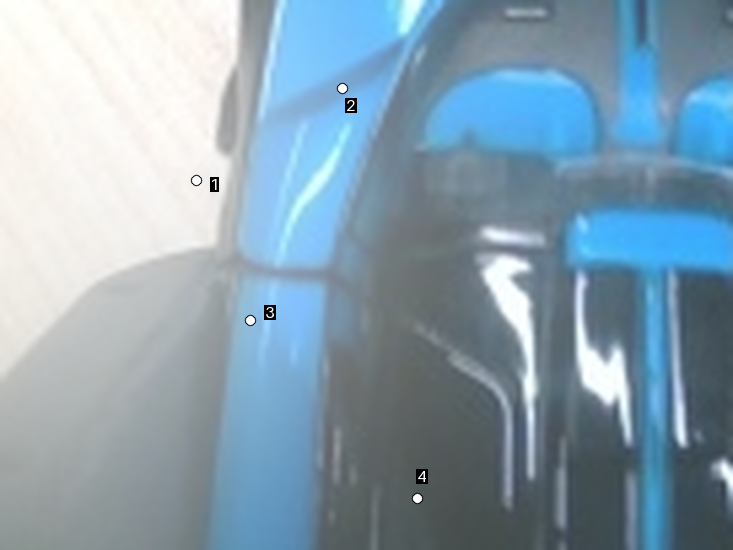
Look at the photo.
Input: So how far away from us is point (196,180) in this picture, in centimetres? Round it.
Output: 12 centimetres.
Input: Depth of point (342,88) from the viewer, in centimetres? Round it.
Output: 8 centimetres.
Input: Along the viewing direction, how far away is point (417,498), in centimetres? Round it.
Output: 7 centimetres.
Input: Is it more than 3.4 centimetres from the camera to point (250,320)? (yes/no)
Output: Yes.
